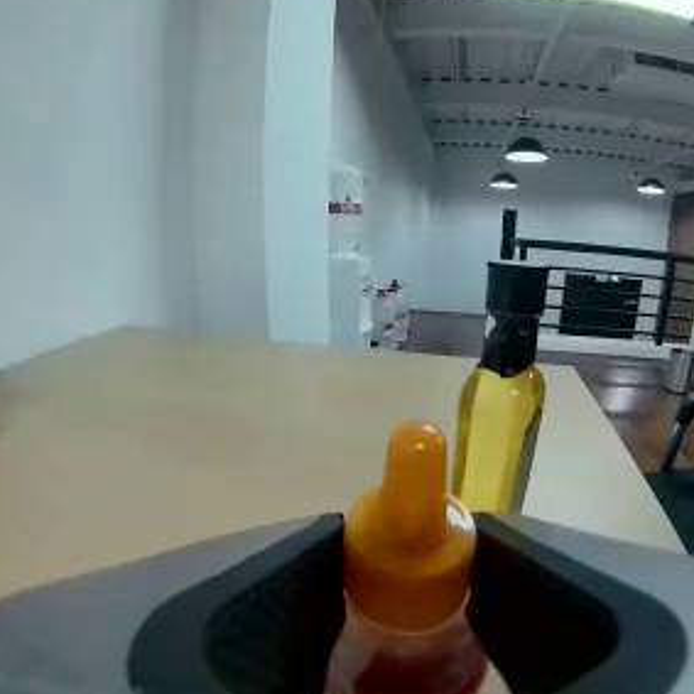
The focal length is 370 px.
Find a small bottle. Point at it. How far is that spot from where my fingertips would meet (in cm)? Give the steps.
Where the fingertips would meet: pixel (414, 497), depth ≈ 11.0 cm
Small bottle: pixel (499, 398), depth ≈ 19.0 cm
Ahead = object depth - fingertip depth = 19.0 - 11.0 = 8.0 cm
Right of the fingertips ≈ 5.0 cm
Down from the fingertips ≈ -1.6 cm
Distance = √(ahead² + right² + down²) = √(8.0² + 5.0² + (-1.6)²) = 9.6 cm
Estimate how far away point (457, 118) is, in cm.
425.1
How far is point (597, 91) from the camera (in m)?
3.476
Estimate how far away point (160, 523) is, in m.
0.245
